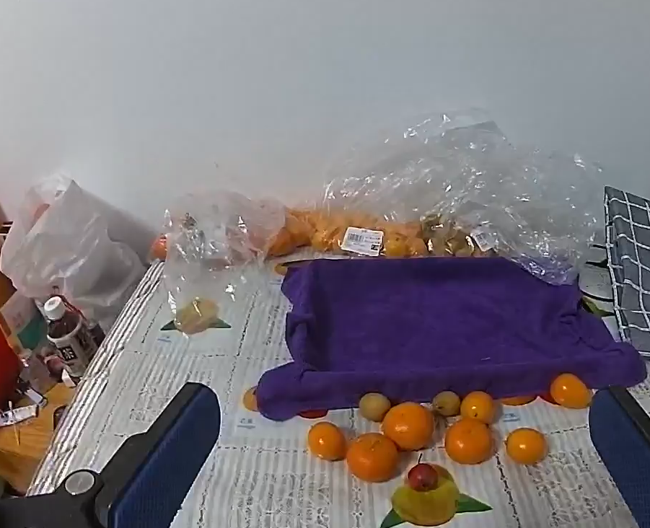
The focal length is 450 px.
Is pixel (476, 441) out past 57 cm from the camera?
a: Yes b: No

b

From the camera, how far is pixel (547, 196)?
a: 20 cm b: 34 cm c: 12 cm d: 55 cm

d

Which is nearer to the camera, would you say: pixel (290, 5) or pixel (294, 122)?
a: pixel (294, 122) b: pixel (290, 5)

b

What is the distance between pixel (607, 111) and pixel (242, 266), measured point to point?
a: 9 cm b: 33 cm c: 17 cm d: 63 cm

d

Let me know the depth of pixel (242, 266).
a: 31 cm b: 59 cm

b

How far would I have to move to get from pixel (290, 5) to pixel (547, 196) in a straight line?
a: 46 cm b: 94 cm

a

